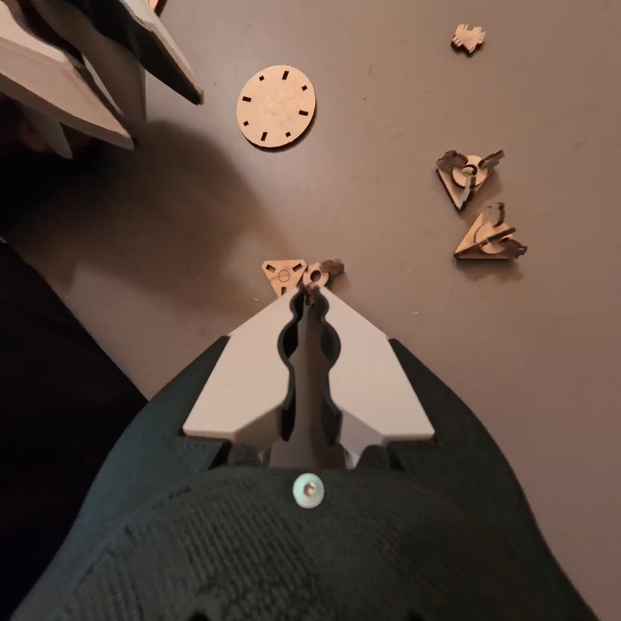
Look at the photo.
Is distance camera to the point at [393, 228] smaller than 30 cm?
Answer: Yes.
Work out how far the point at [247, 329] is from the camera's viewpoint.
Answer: 9.9 cm.
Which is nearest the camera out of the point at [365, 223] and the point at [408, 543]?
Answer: The point at [408, 543].
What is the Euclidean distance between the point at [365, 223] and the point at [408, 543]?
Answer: 15.1 cm.
